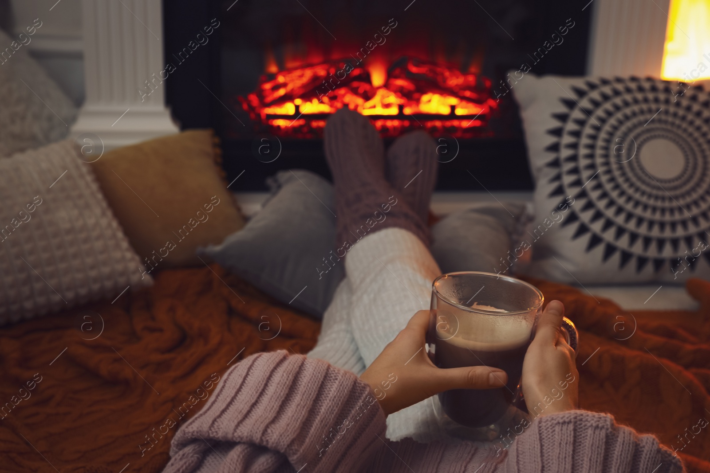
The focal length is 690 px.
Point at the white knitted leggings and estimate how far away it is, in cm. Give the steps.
Pixel: (380, 313)
Opposite edges: (378, 232), (391, 438)
Span in the image = √((391 − 378)² + (438 − 232)²) = 206 px
Physical span ≈ 31.8 cm
Distance from the camera = focal length × physical span ÷ span in the image = 690 × 31.8 ÷ 206 = 106.5 cm
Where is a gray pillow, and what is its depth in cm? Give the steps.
Pixel: (288, 243)
Opposite edges: (280, 300), (300, 170)
Span in the image = √((300 − 280)² + (300 − 170)²) = 132 px
Physical span ≈ 25.0 cm
Distance from the camera = focal length × physical span ÷ span in the image = 690 × 25.0 ÷ 132 = 130.7 cm
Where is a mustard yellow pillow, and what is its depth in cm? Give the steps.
Pixel: (169, 196)
Opposite edges: (124, 146), (211, 243)
Span in the image = √((211 − 124)² + (243 − 146)²) = 130 px
Physical span ≈ 26.6 cm
Distance from the camera = focal length × physical span ÷ span in the image = 690 × 26.6 ÷ 130 = 141.2 cm
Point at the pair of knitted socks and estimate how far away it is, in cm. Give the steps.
Pixel: (378, 178)
Opposite edges: (337, 111), (427, 244)
Span in the image = √((427 − 337)² + (244 − 111)²) = 161 px
Physical span ≈ 35.1 cm
Distance from the camera = focal length × physical span ÷ span in the image = 690 × 35.1 ÷ 161 = 150.4 cm
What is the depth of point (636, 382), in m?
1.059
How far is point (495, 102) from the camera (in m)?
1.865
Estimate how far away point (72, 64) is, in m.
1.719
